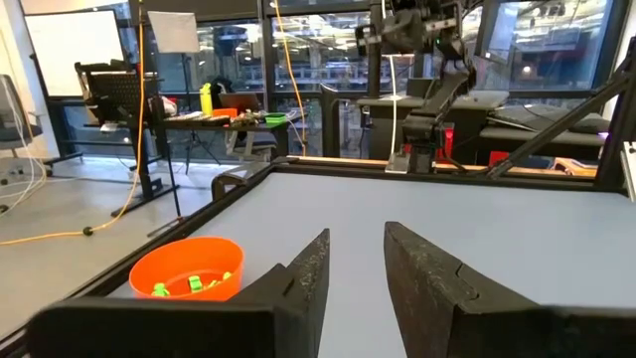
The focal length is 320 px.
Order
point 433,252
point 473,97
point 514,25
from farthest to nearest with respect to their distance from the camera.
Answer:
1. point 514,25
2. point 473,97
3. point 433,252

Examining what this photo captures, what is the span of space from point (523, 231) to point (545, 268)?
4.18 inches

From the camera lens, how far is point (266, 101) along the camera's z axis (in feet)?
12.10

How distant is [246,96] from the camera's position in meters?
2.53

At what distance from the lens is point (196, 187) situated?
3488mm

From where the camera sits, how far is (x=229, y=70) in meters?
3.76

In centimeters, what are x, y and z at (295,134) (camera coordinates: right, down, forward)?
(-21.1, -40.2, 271.8)

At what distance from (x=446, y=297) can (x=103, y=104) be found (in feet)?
9.48

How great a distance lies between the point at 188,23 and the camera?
3.48 metres

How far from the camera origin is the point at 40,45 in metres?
3.80

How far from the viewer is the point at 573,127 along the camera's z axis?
90.7 cm

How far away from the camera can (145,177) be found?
3.04 m

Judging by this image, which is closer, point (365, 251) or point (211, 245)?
point (211, 245)

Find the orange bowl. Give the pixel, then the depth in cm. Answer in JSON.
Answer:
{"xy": [187, 268], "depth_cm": 40.0}

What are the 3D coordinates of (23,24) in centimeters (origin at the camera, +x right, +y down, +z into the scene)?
(-357.3, -189.9, 384.1)

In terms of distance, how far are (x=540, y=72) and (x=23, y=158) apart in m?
6.13

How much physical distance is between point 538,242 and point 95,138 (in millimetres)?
5173

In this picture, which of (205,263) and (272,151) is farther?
(272,151)
